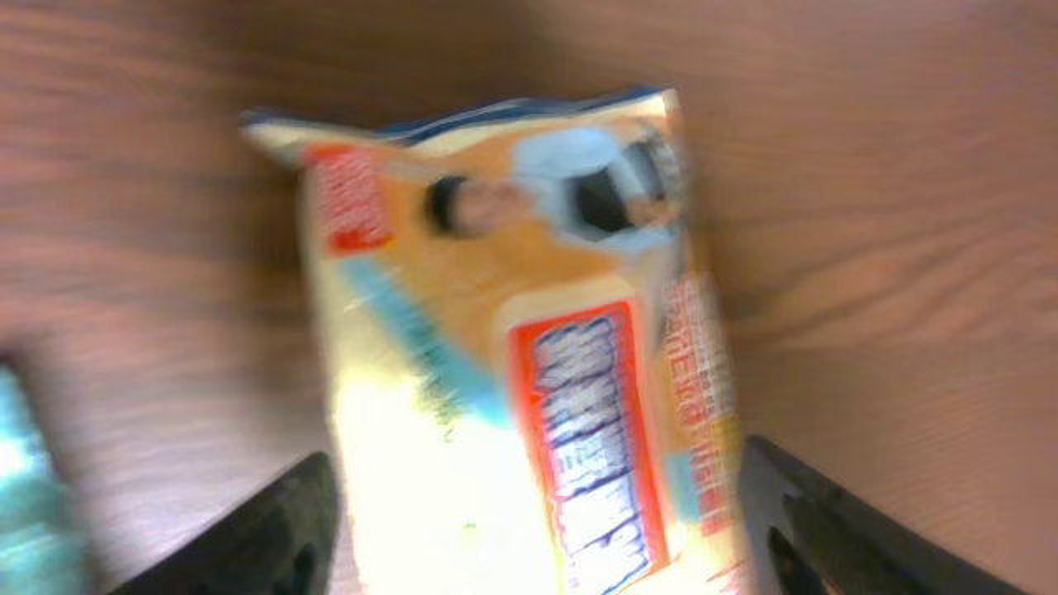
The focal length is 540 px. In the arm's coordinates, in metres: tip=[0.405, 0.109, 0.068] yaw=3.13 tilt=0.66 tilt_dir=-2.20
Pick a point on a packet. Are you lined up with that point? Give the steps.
Packet: pixel (534, 428)
Spot straight below the gripper: (460, 453)
Offset right in the image ≈ 0.019 m
Offset up in the image ≈ 0.005 m
Image right, in the arm's axes = (cos(yaw), sin(yaw)) = (cos(3.13), sin(3.13)) = (-1.000, 0.012)
Image up, in the arm's axes = (-sin(yaw), cos(yaw)) = (-0.012, -1.000)
Move = offset right × image right + offset up × image up = 0.019 × (-1.000, 0.012) + 0.005 × (-0.012, -1.000) = (-0.019, -0.005) m
Goal = tip + move = (0.405, 0.109) + (-0.019, -0.005) = (0.386, 0.104) m
Length of the move = √((-0.019)² + (-0.005)²) = 0.01965 m
Lined up (within 0.02 m)? 0.01965 < 0.02, so yes
